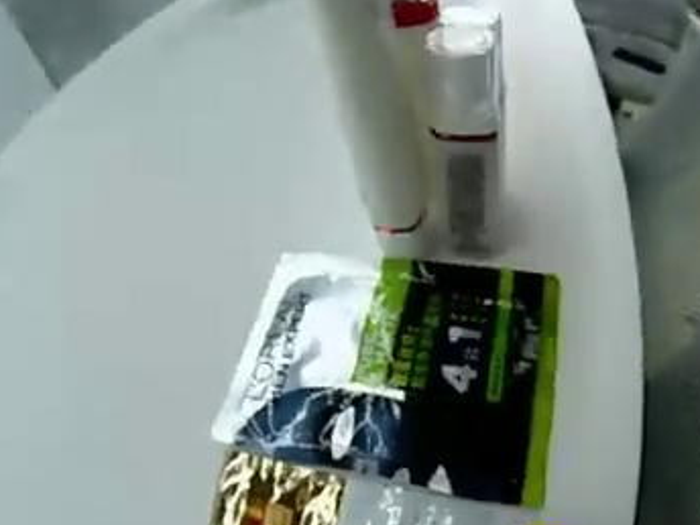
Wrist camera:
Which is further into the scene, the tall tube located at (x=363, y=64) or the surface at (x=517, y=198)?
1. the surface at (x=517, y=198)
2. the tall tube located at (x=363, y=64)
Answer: 1
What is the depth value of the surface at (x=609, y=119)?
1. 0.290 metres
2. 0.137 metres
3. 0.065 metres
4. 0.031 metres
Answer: 1
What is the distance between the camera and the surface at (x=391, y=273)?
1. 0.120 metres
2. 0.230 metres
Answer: 2
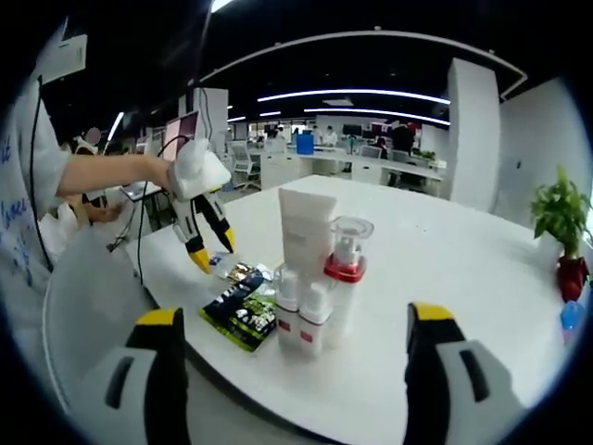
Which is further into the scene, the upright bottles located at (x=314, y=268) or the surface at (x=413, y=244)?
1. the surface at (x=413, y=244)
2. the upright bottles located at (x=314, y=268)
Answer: 1
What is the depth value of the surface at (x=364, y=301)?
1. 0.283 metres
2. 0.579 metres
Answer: 1
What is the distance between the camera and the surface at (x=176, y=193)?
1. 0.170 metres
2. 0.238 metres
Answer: 2
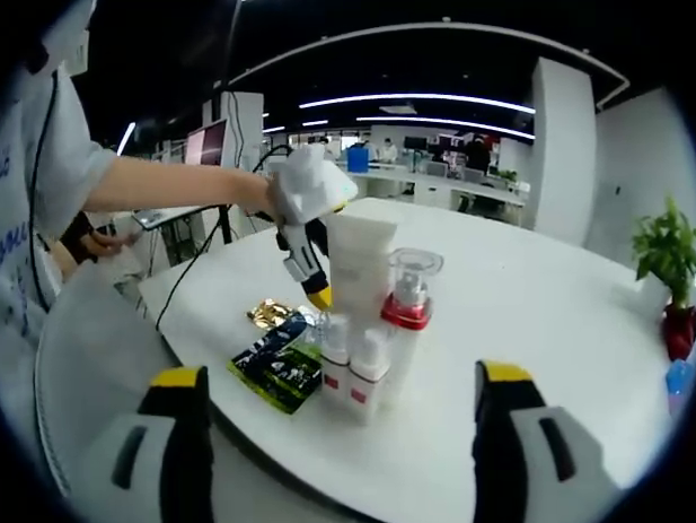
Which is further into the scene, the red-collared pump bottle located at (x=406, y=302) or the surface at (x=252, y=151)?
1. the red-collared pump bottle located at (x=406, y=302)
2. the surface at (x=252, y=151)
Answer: 2
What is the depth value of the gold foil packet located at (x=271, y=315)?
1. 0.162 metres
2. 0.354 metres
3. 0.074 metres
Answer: 2
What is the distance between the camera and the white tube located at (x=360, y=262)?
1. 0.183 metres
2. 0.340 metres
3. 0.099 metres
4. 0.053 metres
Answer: 1
